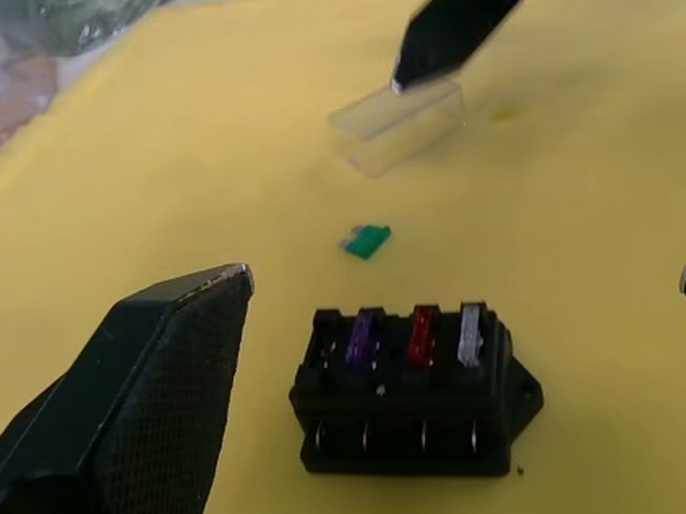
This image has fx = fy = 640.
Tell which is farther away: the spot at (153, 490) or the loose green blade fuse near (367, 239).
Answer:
The loose green blade fuse near (367, 239)
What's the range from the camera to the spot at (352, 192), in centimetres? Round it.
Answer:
31 centimetres
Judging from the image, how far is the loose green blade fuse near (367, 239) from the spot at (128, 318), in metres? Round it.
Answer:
0.21 metres
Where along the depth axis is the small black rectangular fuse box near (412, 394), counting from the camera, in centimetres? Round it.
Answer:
18 centimetres
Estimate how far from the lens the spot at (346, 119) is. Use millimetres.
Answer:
333 millimetres
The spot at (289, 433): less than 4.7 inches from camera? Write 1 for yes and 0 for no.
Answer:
0
